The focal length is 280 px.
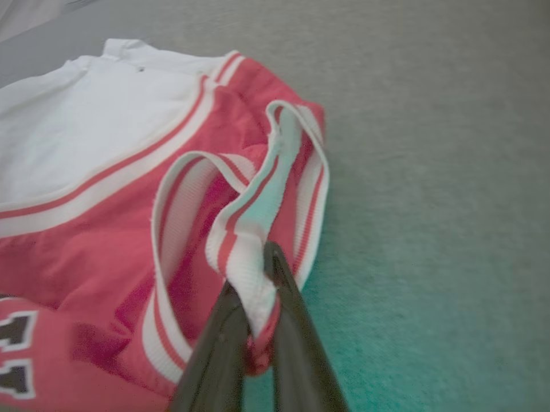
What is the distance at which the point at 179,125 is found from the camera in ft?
0.485

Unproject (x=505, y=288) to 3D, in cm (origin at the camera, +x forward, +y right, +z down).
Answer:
(10.5, 8.5, 3.0)

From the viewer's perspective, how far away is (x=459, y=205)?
121 mm

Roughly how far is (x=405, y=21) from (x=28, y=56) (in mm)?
307

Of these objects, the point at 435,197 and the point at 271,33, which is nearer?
the point at 435,197

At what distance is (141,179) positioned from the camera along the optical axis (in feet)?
0.456

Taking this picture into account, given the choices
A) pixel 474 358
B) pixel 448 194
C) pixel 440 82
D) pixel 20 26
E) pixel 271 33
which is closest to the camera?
pixel 474 358

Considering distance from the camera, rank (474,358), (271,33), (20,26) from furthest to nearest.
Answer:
(20,26), (271,33), (474,358)

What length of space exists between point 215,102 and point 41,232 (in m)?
0.111

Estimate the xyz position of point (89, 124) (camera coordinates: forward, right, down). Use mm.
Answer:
(165, -111, -49)

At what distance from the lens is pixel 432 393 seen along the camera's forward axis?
0.096 metres

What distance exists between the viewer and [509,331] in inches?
3.90

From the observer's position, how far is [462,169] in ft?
0.417

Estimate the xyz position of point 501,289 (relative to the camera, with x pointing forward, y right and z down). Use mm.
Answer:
(105, 83, 31)

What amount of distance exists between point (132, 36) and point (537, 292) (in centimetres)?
28.3

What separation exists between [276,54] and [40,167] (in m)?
0.153

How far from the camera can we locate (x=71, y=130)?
0.165m

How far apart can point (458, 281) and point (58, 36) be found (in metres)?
0.353

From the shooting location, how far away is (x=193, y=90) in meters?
0.157

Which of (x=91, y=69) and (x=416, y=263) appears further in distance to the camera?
(x=91, y=69)

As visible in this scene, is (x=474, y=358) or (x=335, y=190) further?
(x=335, y=190)

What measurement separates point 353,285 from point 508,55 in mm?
145

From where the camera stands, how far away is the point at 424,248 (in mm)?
116
